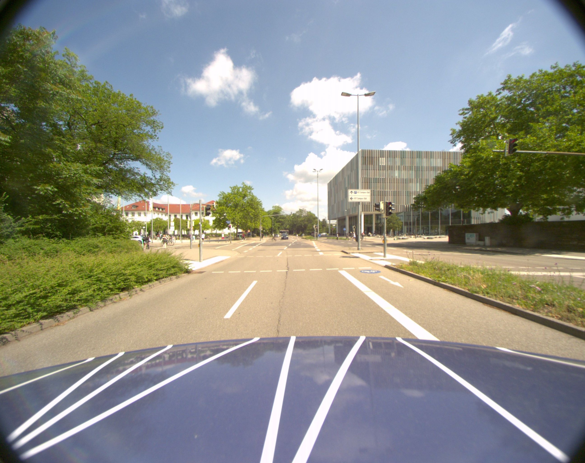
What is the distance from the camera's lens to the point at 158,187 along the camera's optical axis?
22.4m

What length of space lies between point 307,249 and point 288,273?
11255 mm

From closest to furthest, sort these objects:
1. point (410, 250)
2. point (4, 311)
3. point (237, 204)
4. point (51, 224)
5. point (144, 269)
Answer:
point (4, 311)
point (144, 269)
point (51, 224)
point (410, 250)
point (237, 204)

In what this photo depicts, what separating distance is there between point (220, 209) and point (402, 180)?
57555mm

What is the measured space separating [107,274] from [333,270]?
7.47 meters

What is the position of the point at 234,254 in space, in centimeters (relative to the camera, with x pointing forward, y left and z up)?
(1721, 495, -173)

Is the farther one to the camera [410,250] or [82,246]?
[410,250]

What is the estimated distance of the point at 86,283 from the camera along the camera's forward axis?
15.2ft

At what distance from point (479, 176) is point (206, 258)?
22454mm

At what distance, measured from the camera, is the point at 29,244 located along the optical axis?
8.74 meters

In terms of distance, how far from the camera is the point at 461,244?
78.5 feet

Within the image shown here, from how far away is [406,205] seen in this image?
217 feet

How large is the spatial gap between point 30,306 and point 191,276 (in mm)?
5070

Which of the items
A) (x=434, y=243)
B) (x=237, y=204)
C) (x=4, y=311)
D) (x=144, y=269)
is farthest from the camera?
(x=237, y=204)

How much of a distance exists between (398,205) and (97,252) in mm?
71611

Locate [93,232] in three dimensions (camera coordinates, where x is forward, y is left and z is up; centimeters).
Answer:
(1330, 1296, 5)

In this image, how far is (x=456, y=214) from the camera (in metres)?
56.0

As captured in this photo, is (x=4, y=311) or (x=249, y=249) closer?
(x=4, y=311)

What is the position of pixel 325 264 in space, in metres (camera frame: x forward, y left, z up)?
(10.72, -1.65, -1.59)

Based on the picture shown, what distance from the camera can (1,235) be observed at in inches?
333

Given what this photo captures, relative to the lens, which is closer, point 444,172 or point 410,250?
point 410,250

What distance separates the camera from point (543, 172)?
14.3 meters

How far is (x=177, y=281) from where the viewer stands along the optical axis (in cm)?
763
